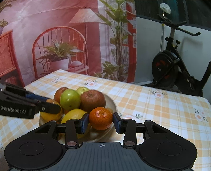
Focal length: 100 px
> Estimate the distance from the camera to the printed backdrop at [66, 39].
0.589 m
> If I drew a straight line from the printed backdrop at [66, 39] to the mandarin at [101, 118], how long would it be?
0.660 m
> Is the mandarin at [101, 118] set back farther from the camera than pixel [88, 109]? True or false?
false
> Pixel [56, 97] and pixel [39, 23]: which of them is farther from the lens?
pixel [39, 23]
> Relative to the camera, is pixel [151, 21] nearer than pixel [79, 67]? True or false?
false
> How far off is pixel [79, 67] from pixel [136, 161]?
0.756 m
